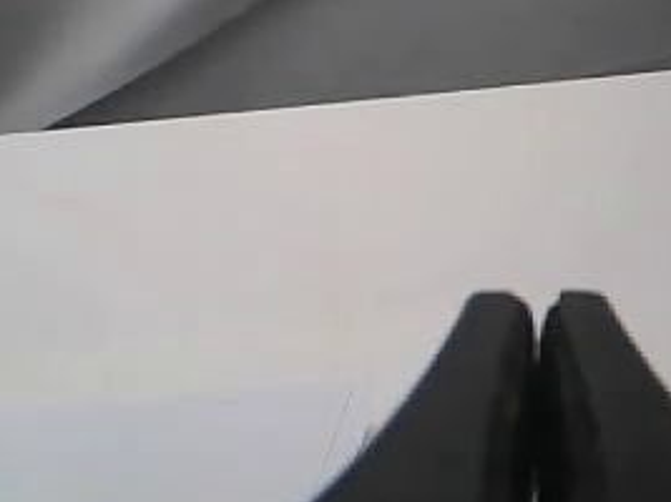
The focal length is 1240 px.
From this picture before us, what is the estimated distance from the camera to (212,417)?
0.510 m

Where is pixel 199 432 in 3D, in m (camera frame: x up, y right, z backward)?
(-0.069, -0.050, -0.502)

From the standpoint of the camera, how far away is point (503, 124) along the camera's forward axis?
2.210 ft

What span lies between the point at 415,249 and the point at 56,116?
659mm

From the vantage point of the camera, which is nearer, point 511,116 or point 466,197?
point 466,197

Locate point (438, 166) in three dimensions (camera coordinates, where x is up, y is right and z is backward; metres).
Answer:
(0.044, 0.053, -0.650)

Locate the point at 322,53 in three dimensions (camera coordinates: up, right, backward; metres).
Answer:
(0.169, -0.012, -1.068)

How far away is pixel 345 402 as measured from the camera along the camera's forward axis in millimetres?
496

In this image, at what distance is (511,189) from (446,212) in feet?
0.113

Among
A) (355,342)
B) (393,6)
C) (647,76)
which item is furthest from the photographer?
(393,6)

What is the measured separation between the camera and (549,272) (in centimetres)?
53.5

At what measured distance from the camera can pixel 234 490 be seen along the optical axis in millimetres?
466

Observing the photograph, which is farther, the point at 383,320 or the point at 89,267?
the point at 89,267

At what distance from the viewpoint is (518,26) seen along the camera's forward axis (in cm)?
100.3

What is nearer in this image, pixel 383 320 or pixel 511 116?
pixel 383 320

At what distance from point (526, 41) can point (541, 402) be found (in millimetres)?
937

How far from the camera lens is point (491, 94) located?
2.340ft

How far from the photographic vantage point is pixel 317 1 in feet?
3.398

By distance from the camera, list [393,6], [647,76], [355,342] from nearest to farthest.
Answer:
[355,342]
[647,76]
[393,6]

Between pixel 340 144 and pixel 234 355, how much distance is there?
19.4 centimetres

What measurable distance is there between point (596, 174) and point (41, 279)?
27.9 centimetres

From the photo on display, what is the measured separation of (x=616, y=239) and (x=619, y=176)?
0.189ft

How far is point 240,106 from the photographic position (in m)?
1.122
